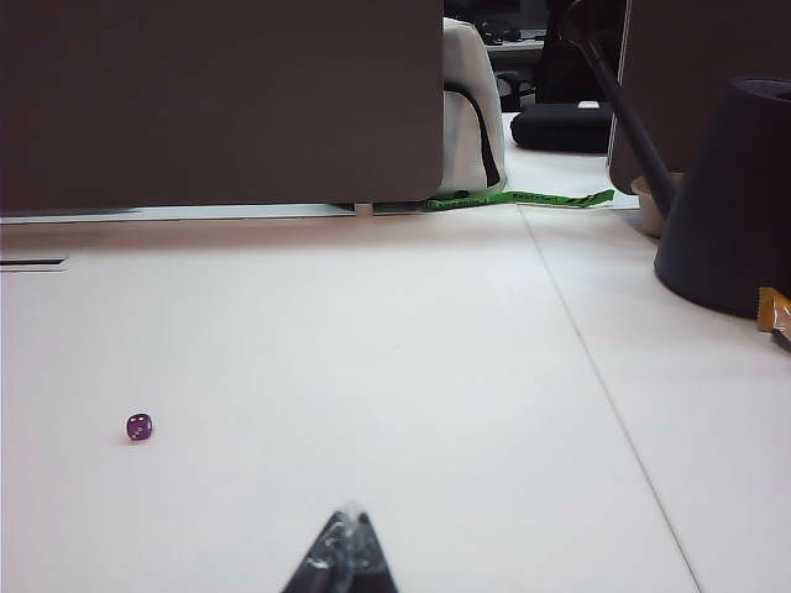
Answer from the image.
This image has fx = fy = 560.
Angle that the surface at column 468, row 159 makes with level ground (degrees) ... 78
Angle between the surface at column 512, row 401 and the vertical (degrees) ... 90
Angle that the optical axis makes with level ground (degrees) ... 27
